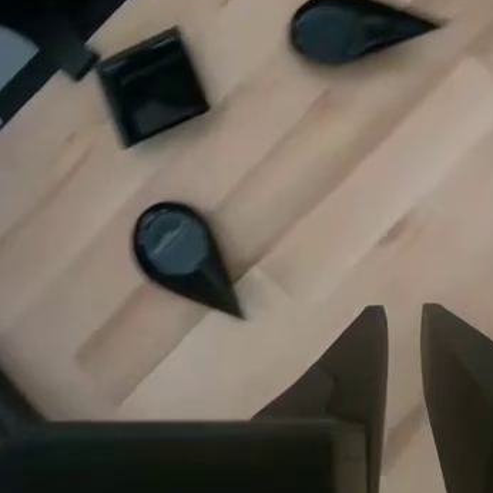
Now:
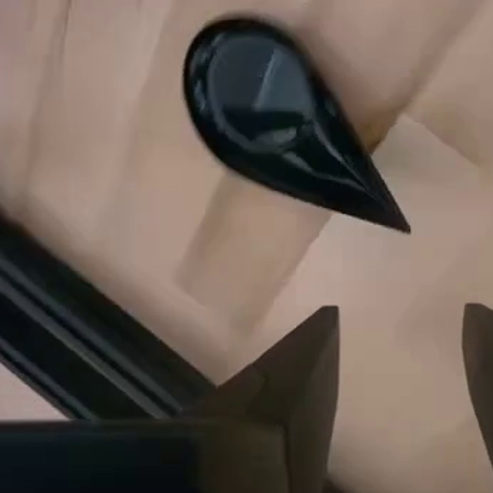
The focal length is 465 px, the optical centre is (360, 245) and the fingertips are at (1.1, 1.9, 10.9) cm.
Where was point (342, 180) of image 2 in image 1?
[215, 289]
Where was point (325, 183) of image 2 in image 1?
[206, 289]
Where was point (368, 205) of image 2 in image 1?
[227, 306]
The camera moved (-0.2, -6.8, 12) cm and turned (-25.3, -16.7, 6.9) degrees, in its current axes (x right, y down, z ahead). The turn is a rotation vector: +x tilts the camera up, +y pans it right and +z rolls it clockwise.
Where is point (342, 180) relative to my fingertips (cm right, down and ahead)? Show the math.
Same point in image 1: (215, 289)
Lens distortion: small
Without the rotation = (215, 289) rotated by (25.3, 16.7, -6.9) degrees = (347, 88)
Disparity in y = 88 - 180 = -92 px
Pixels from centre = 88 - 245 = -157 px
Depth = (focal length · move down - pixels from centre · move ahead) / disparity = (465 · (-6.8) - (-157) · 12) / (-92) = (-3162 - (-1884)) / (-92) = -1278 / (-92) = 13.9 cm
Right of the camera = (x - centre x) · depth / focal length = (342 - 360) · 13.9 / 465 = -0.5 cm
Down from the camera = (y - centre y) · depth / focal length = (180 - 245) · 13.9 / 465 = -1.9 cm
Offset = (right, down, depth) - fingertips = (-0.5, -1.9, 13.9) - (1.1, 1.9, 10.9) = (-1.6, -3.8, 3.0) cm
If I closed now, would that point be between the fingertips? no
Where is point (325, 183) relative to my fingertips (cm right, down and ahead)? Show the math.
Same point in image 1: (206, 289)
Lens distortion: small
Without the rotation = (206, 289) rotated by (25.3, 16.7, -6.9) degrees = (338, 89)
Disparity in y = 89 - 183 = -94 px
Pixels from centre = 89 - 245 = -156 px
Depth = (focal length · move down - pixels from centre · move ahead) / disparity = (465 · (-6.8) - (-156) · 12) / (-94) = (-3162 - (-1872)) / (-94) = -1290 / (-94) = 13.7 cm
Right of the camera = (x - centre x) · depth / focal length = (325 - 360) · 13.7 / 465 = -1.0 cm
Down from the camera = (y - centre y) · depth / focal length = (183 - 245) · 13.7 / 465 = -1.8 cm
Offset = (right, down, depth) - fingertips = (-1.0, -1.8, 13.7) - (1.1, 1.9, 10.9) = (-2.1, -3.7, 2.8) cm
If I closed now, would that point be between the fingertips? no
